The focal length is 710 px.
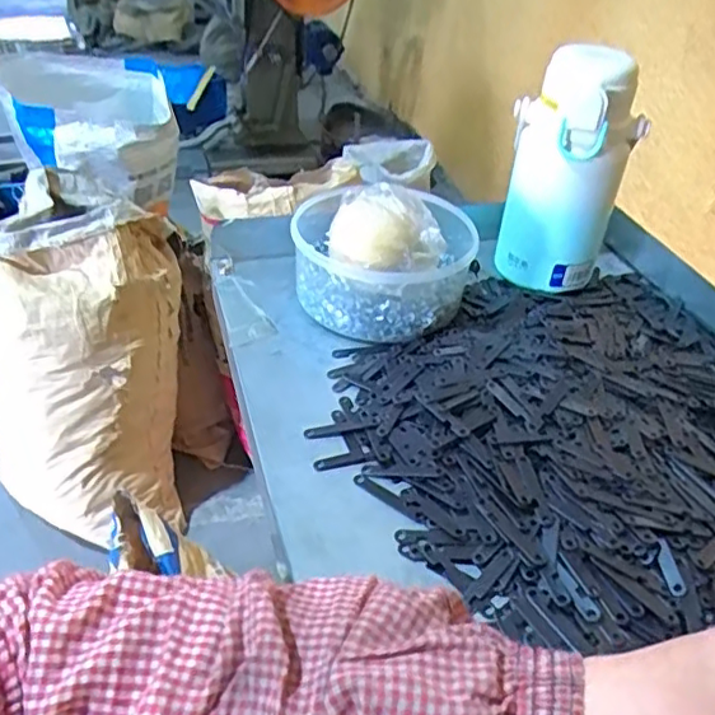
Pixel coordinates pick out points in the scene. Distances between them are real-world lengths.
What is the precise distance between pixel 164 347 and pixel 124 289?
169 millimetres

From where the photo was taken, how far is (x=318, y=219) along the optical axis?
1.973 ft

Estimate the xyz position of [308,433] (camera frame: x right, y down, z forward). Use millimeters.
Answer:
(-33, 51, 476)

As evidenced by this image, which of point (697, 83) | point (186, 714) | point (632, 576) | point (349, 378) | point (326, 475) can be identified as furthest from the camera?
point (697, 83)

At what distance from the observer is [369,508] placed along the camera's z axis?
0.425 metres

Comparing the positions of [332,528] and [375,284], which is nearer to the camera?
[332,528]

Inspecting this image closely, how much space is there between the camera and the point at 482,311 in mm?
610

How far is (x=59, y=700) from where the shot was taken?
256 millimetres

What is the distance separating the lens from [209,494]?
155.8 cm

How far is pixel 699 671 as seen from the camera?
254 mm

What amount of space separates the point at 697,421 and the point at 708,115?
1329 mm

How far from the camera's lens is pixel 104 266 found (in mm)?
1230

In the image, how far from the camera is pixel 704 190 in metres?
1.599

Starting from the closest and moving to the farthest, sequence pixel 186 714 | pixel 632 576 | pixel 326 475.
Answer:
pixel 186 714
pixel 632 576
pixel 326 475

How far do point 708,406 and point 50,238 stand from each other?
101.7 centimetres

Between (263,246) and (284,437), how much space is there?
23.6cm

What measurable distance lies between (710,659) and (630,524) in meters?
0.147

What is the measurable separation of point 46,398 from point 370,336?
85.7 cm

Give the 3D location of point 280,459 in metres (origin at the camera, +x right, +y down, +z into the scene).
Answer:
(-0.050, 0.066, 0.461)

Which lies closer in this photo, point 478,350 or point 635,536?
point 635,536

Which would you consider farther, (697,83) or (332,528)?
(697,83)

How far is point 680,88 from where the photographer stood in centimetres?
164.8

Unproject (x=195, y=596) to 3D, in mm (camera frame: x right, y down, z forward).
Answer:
(-67, 98, 293)
